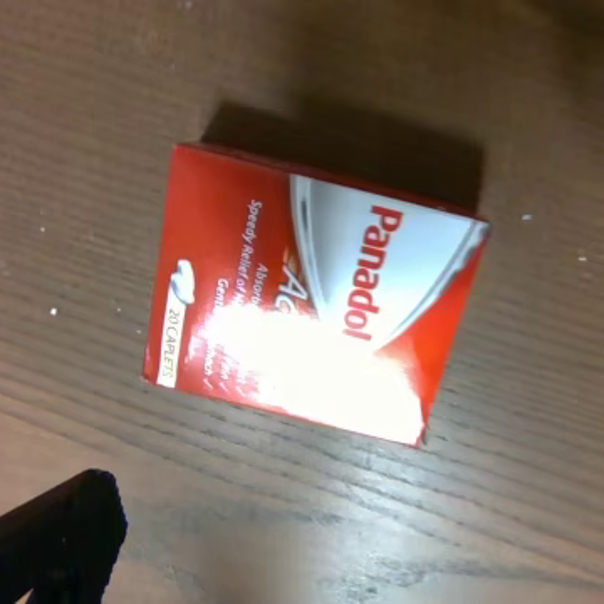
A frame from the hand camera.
Question: Relative to my fingertips, how far to the side is the red-and-silver box at (319, 262)? Report lengths in m. Round it. Just the number. Use signs: + is right.
Answer: -0.01

Question: How much farther forward along the approach axis is the red-and-silver box at (319, 262) than the fingertips? Report lengths in m. Round it. Just the number.
Answer: 0.06

